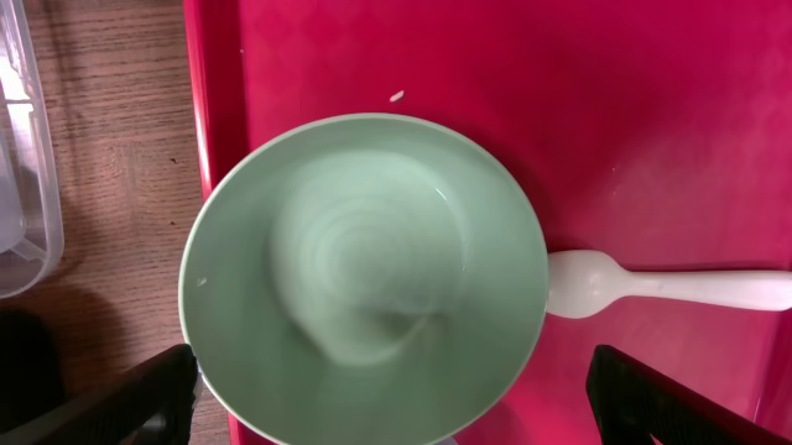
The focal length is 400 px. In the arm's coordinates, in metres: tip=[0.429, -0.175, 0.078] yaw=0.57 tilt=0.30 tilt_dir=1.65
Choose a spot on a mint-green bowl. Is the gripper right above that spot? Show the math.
Mint-green bowl: at (364, 277)
Spot straight below the gripper: (367, 265)
Offset right in the image ≈ -0.001 m
Offset up in the image ≈ -0.005 m
Image right, in the arm's axes = (cos(yaw), sin(yaw)) = (cos(0.57), sin(0.57)) = (0.842, 0.540)
Image up, in the arm's axes = (-sin(yaw), cos(yaw)) = (-0.540, 0.842)
Move = offset right * image right + offset up * image up = -0.001 * (0.842, 0.540) + (-0.005) * (-0.540, 0.842) = (0.002, -0.005) m
Goal = tip + move = (0.429, -0.175) + (0.002, -0.005) = (0.431, -0.180) m
Distance to move = sqrt(0.002^2 + (-0.005)^2) = 0.005 m
Lined up (within 0.02 m)? 0.005 < 0.02, so yes
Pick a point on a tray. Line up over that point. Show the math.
Tray: at (620, 94)
Spot straight below the gripper: (367, 265)
Offset right in the image ≈ 0.112 m
Offset up in the image ≈ 0.075 m
Image right, in the arm's axes = (cos(yaw), sin(yaw)) = (cos(0.57), sin(0.57)) = (0.842, 0.540)
Image up, in the arm's axes = (-sin(yaw), cos(yaw)) = (-0.540, 0.842)
Move = offset right * image right + offset up * image up = 0.112 * (0.842, 0.540) + 0.075 * (-0.540, 0.842) = (0.054, 0.124) m
Goal = tip + move = (0.429, -0.175) + (0.054, 0.124) = (0.483, -0.051) m
Distance to move = sqrt(0.054^2 + 0.124^2) = 0.135 m
Lined up already (within 0.02 m)? 0.135 >= 0.02, so no
